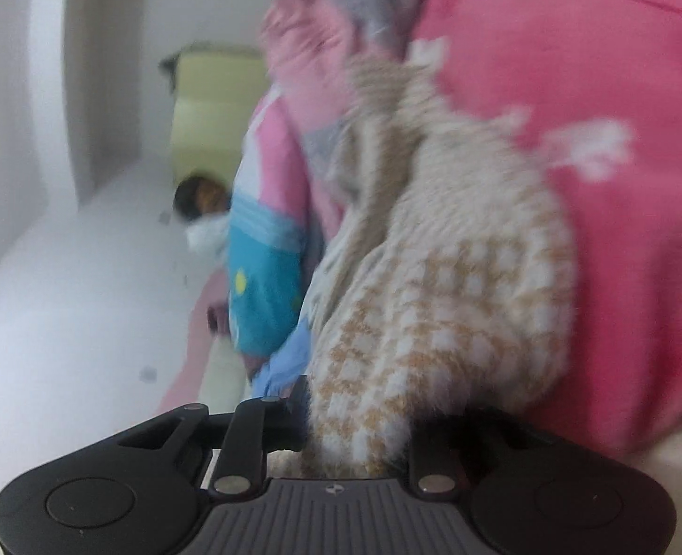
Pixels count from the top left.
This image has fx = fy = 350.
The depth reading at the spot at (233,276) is 3.0 feet.
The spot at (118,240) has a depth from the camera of 6.3 feet.
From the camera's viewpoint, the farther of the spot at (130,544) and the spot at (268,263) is the spot at (268,263).
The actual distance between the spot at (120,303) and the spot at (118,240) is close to 1.8 feet.
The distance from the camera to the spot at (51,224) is 6.2 feet.
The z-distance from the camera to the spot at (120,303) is 5.2 feet.
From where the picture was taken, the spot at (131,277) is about 5.7 feet away.
